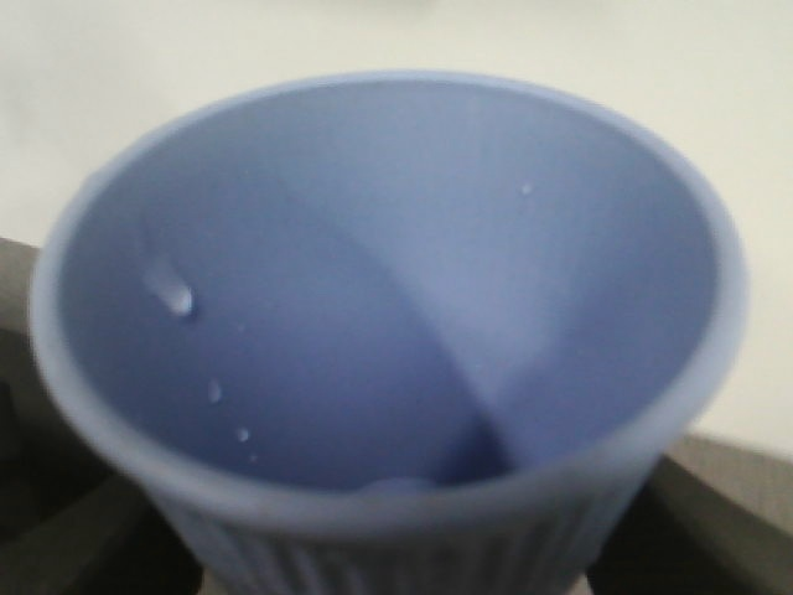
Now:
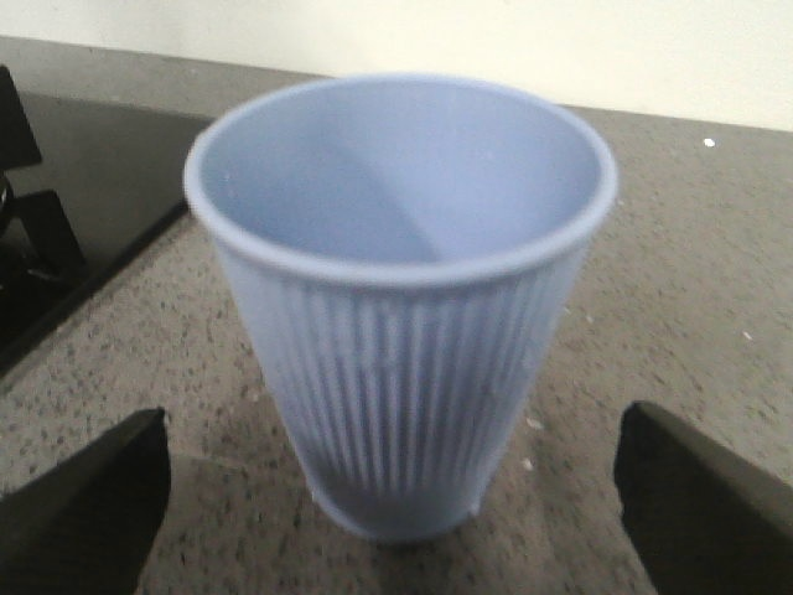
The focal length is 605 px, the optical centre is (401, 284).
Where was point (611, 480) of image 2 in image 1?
out of view
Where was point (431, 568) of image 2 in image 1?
out of view
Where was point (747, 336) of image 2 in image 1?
out of view
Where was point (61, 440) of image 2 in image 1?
out of view
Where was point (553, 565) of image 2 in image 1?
out of view
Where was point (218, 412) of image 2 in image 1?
out of view
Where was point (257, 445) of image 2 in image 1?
out of view
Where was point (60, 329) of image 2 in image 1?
out of view
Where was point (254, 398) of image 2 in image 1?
out of view
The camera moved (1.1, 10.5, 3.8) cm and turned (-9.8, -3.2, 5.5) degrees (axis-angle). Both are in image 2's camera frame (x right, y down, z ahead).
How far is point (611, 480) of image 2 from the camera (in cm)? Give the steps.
Same point in image 1: out of view, so can't triangulate
Depth: about 18.4 cm
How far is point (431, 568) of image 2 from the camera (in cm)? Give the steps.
Same point in image 1: out of view, so can't triangulate
Depth: about 16.3 cm
